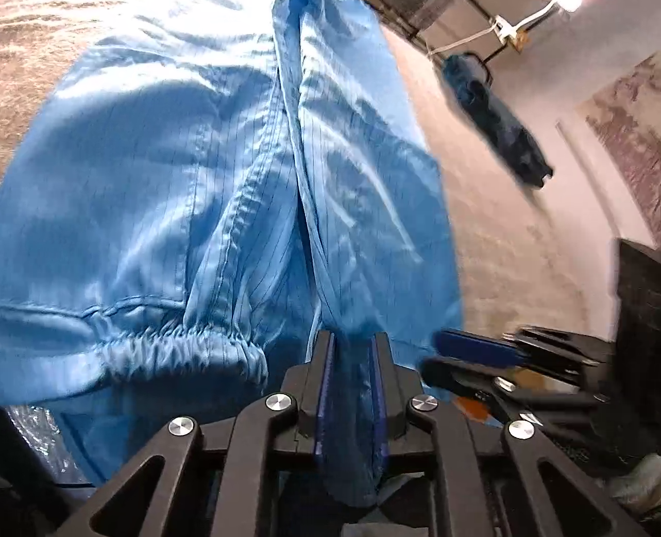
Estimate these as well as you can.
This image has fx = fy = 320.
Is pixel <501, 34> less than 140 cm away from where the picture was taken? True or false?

True.

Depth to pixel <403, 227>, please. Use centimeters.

Roughly 19.4 cm.

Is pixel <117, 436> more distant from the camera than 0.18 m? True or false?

False.

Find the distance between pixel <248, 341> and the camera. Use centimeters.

Around 12.2 cm.

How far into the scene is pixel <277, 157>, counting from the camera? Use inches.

It's roughly 6.6 in from the lens.

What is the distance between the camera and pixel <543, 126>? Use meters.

Somewhere near 1.192 m.

